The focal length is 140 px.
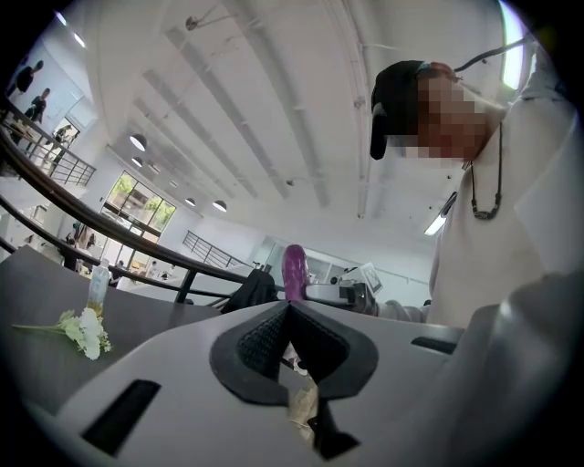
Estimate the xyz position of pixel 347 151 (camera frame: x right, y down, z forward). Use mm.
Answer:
(1080, -1555, 2279)

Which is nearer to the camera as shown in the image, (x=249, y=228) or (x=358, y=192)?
(x=358, y=192)

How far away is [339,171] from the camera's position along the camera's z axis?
2775 millimetres

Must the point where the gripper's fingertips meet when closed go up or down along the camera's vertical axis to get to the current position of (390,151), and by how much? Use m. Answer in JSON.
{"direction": "up", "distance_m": 1.365}

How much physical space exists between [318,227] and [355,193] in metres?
1.452

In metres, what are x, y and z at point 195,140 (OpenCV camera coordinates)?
(-2.872, -2.841, 3.250)

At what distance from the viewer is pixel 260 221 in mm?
5057

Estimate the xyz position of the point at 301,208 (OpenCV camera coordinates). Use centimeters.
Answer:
(38.8, -86.1, 459.7)

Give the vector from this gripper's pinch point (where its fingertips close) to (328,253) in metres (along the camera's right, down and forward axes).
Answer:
(1.019, 0.470, 3.529)

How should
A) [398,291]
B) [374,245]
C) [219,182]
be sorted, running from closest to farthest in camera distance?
[398,291], [374,245], [219,182]

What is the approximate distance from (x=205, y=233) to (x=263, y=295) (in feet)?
20.152

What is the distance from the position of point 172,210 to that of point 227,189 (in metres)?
3.352

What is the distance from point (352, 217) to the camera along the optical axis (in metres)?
3.703

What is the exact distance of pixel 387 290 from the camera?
2621 mm

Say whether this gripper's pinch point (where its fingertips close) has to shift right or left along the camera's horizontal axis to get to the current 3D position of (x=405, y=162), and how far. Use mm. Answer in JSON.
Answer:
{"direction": "right", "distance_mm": 1897}

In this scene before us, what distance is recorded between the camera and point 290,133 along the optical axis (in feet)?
7.241

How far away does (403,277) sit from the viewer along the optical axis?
8.335ft

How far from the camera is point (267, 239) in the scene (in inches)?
215.42

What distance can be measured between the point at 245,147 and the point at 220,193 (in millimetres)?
3166

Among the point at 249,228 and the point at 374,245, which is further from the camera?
the point at 249,228

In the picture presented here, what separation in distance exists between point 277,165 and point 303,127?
146.2 cm

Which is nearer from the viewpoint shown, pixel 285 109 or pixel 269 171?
pixel 285 109

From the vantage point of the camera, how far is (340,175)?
2872 mm

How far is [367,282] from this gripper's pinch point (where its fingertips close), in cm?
19.1

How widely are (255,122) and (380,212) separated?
363.9 centimetres

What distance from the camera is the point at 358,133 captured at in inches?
65.02

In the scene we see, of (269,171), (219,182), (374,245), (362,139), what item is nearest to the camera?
(362,139)
